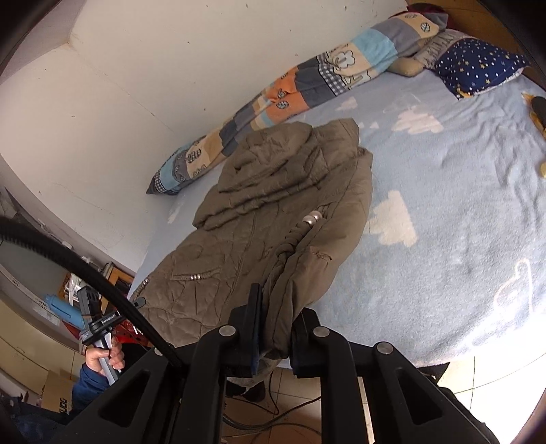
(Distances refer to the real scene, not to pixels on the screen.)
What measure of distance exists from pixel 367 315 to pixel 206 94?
1448 millimetres

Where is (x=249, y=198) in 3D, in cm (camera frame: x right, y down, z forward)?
(-4.3, -7.7, 43.8)

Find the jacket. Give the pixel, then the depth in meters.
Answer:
(273,212), 0.398 meters

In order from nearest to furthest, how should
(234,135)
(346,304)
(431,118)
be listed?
(346,304) < (431,118) < (234,135)

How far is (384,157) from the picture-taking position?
335mm

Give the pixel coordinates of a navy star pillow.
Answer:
[477,65]

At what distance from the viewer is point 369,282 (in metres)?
0.243

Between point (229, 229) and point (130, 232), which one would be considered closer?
point (229, 229)

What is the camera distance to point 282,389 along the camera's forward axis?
0.530m

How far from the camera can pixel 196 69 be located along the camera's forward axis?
952 mm

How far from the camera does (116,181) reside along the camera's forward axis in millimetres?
977

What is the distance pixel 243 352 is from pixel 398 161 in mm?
382

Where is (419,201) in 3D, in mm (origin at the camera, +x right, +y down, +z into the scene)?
(217, -48, 245)

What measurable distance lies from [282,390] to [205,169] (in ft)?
3.420

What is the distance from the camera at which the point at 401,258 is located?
229 mm

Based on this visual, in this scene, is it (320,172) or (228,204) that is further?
(228,204)

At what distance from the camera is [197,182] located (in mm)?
1085

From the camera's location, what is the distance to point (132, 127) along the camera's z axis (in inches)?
43.02

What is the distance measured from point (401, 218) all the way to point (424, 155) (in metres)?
0.143
